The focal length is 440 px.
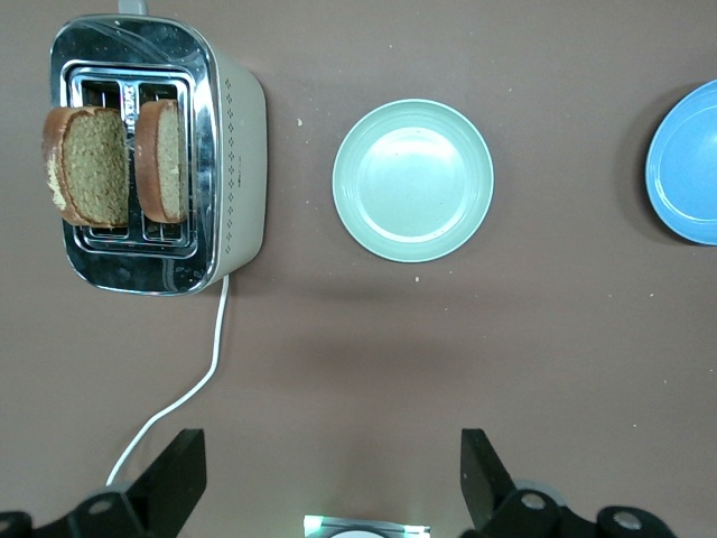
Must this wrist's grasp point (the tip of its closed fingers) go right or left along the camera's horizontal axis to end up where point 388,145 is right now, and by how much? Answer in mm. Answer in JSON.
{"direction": "right", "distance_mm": 43}

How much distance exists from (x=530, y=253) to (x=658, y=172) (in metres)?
0.177

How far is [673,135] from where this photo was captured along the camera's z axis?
518 millimetres

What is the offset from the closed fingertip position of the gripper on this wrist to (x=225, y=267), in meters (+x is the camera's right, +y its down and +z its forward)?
(-0.131, -0.069, 0.285)

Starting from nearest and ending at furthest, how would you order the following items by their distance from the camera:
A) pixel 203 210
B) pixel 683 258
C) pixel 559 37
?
pixel 203 210
pixel 559 37
pixel 683 258

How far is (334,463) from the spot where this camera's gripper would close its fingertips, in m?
0.538

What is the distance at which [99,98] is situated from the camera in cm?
40.2

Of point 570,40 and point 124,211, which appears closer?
point 124,211

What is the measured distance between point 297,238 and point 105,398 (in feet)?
1.268

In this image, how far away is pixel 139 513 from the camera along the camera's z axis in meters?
0.109

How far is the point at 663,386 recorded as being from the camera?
59.9 cm

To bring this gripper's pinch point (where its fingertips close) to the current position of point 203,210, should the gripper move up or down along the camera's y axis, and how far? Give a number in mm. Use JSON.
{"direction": "up", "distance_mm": 121}

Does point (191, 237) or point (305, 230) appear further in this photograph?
point (305, 230)

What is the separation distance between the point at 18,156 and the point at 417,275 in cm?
55.9

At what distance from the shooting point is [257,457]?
65.7 centimetres

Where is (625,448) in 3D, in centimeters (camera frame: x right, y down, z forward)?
(38.2, 25.3, 62.3)

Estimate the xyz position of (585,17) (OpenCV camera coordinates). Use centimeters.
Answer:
(26.3, -30.2, 50.7)

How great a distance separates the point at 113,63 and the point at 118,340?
15.86 inches

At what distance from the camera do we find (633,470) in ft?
2.066

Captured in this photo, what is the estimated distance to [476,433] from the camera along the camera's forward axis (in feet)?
0.461

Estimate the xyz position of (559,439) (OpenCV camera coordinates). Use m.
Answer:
(0.287, 0.241, 0.625)

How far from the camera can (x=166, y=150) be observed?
0.357 meters

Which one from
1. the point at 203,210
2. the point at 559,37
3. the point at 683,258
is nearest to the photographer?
the point at 203,210

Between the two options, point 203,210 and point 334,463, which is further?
point 334,463

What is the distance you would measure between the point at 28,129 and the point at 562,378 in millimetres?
799

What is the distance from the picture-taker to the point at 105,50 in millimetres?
369

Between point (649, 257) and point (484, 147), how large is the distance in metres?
0.266
